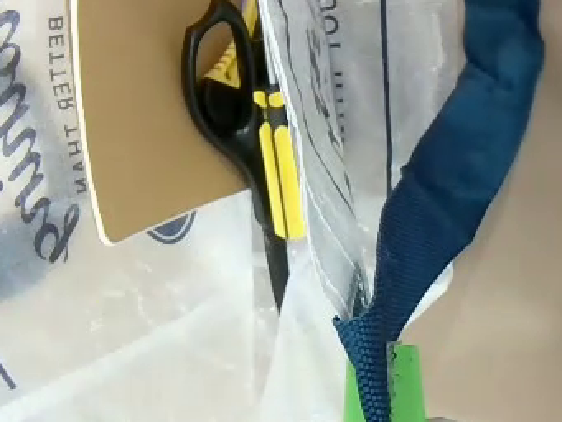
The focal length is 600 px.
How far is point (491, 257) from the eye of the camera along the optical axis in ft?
1.010

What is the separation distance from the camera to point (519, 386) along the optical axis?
310 mm

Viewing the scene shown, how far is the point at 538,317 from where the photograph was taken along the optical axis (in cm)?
30.2

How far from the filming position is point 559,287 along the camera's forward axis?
0.966ft

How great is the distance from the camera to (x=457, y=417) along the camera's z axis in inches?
12.91

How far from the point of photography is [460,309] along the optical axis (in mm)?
319

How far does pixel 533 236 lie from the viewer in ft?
0.975
